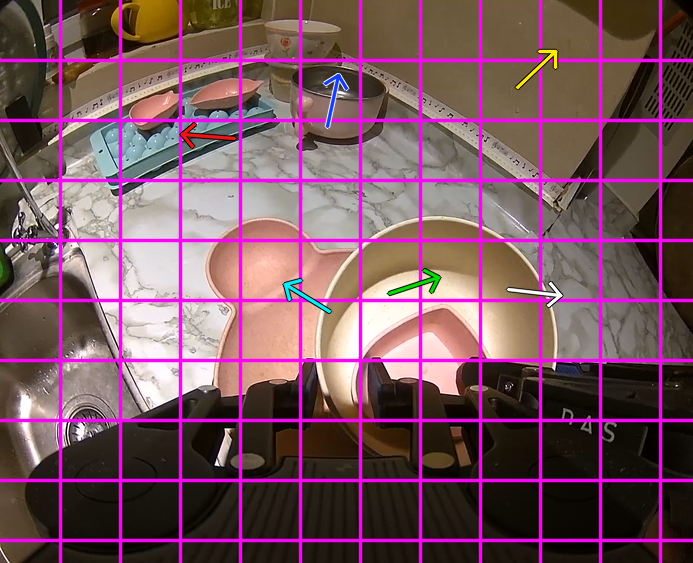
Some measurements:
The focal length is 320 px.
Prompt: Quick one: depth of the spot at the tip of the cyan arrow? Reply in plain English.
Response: Its depth is about 22.8 centimeters.

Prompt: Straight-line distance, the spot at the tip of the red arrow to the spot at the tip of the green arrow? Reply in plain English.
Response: Roughly 35.6 centimeters in a straight line.

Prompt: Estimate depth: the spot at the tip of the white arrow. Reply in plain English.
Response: Roughly 33.1 centimeters from the viewpoint.

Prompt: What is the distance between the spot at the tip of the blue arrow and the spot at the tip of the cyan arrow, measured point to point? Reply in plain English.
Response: About 35.7 centimeters, straight-line.

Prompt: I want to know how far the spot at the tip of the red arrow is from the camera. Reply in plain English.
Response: The depth is 34.0 centimeters.

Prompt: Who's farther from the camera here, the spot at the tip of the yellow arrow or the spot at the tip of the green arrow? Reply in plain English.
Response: That would be the spot at the tip of the yellow arrow.

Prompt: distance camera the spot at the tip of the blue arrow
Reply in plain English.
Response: The spot at the tip of the blue arrow sits about 40.3 centimeters away.

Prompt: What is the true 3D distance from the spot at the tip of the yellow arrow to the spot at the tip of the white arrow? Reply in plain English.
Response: It comes to 29.0 centimeters.

